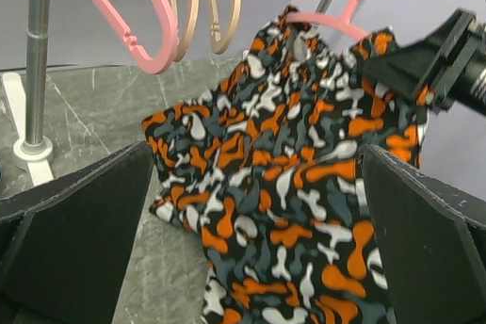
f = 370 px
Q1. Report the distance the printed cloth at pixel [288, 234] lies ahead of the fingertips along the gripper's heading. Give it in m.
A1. Still 0.084 metres.

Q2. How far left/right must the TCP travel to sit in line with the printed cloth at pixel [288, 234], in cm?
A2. For the printed cloth at pixel [288, 234]: 2.5 centimetres to the right.

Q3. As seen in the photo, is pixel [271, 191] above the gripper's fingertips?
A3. No.

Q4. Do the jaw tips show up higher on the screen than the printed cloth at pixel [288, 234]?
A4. Yes.

